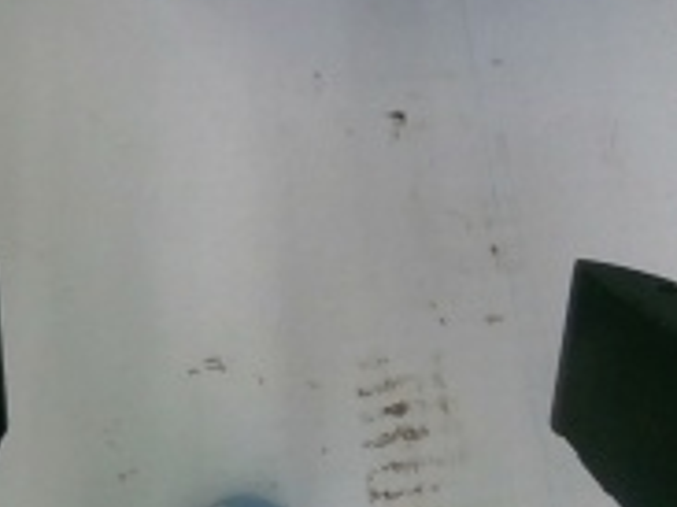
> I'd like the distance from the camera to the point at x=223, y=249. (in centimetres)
approximately 35.5 cm
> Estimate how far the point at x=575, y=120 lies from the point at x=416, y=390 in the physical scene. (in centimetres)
approximately 15.2 cm
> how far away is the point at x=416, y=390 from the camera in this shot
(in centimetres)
approximately 35.6 cm
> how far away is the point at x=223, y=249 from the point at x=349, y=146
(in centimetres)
approximately 7.7 cm
